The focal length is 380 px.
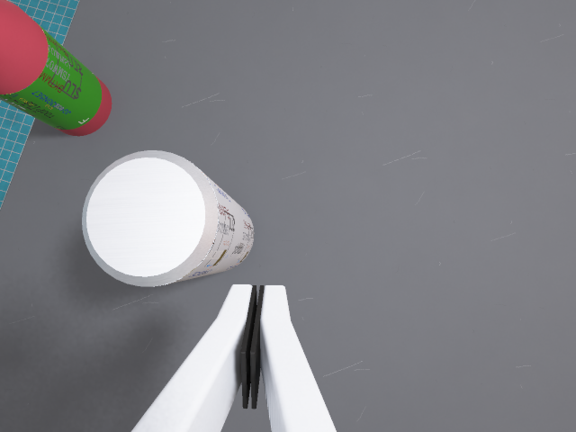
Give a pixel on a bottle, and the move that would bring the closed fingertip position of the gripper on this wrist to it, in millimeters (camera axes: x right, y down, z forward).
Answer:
[48, 77], offset (-129, -111, 92)

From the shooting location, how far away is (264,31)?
0.290m

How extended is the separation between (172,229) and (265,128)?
0.161m

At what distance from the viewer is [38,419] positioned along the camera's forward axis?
263mm

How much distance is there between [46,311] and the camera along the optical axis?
0.888ft

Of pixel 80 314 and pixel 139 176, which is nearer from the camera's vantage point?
pixel 139 176

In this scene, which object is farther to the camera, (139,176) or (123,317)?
(123,317)

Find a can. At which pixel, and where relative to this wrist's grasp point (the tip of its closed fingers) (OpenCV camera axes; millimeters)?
(162,221), offset (-37, -29, 15)

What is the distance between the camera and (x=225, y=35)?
290mm

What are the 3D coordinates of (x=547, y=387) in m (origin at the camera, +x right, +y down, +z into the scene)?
(0.179, 0.118, 0.259)

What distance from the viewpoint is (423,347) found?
0.863 feet

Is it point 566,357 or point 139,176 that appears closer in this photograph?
point 139,176

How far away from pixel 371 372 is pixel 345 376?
18mm

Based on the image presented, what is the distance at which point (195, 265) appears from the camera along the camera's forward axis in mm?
142

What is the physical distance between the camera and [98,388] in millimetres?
264

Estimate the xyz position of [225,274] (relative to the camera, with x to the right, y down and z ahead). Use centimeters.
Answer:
(-4.5, 4.3, 27.1)

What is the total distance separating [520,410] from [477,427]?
0.032 meters

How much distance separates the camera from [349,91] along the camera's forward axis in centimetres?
28.3

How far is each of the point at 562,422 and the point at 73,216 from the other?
375 mm
